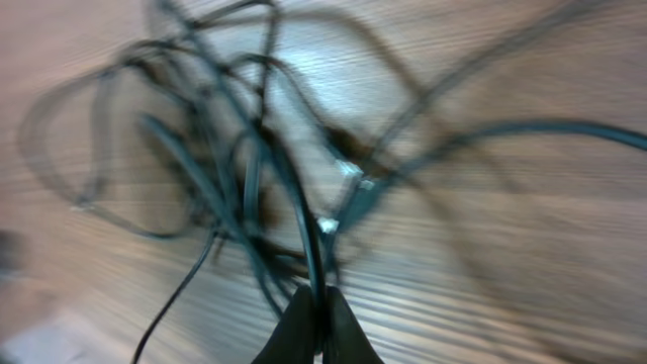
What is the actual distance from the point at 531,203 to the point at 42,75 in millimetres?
392

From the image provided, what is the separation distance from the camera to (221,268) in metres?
0.22

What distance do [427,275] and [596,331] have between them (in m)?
0.06

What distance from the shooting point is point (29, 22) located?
0.29 meters

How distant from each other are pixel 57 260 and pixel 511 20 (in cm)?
46.9

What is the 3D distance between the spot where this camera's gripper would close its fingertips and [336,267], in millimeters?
75

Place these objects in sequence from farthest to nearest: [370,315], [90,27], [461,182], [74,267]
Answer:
[74,267]
[90,27]
[370,315]
[461,182]

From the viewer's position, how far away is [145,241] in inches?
10.28

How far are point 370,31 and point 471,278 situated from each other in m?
0.11

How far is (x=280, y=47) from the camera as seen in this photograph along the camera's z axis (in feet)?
0.53

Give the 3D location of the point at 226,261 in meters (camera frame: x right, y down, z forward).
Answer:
(-0.061, 0.052, 0.213)

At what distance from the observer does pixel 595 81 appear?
0.337 ft

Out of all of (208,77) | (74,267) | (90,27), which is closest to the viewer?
(208,77)

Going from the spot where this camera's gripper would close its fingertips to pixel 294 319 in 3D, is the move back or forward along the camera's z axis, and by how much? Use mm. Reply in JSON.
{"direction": "back", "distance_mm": 24}

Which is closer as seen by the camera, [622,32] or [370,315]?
[622,32]

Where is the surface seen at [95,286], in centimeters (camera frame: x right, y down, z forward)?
(-22.7, 10.7, 32.8)

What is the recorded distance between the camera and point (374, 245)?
0.15 metres

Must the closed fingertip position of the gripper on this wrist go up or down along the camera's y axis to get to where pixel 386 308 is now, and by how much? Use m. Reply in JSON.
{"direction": "down", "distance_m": 0.027}

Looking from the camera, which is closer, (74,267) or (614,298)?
(614,298)

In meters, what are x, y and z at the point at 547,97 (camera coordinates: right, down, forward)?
(0.077, -0.028, 0.110)

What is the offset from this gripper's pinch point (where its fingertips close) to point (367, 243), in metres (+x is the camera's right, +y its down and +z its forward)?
(0.023, -0.005, 0.062)

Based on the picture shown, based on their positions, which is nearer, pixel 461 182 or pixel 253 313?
pixel 461 182

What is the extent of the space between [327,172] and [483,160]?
0.07 m

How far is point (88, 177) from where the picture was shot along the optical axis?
29.0cm

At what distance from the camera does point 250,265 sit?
20.1 centimetres

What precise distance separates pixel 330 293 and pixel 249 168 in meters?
0.11

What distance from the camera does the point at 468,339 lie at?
0.459 ft
